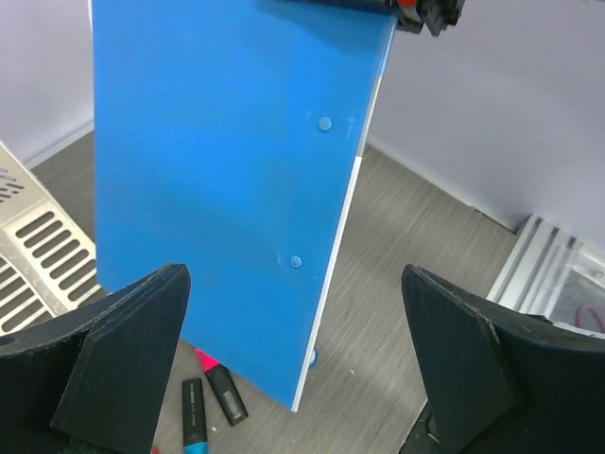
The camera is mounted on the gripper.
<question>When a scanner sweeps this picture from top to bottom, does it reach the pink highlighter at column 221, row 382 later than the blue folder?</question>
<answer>Yes</answer>
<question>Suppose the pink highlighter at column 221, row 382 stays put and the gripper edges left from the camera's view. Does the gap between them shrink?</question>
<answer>Yes</answer>
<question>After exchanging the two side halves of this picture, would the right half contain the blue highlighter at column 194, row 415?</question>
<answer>Yes</answer>
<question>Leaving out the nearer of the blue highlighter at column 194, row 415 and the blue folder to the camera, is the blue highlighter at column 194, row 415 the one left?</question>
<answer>Yes</answer>
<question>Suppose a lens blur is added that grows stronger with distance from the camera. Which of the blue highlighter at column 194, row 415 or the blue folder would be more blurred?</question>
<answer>The blue highlighter</answer>
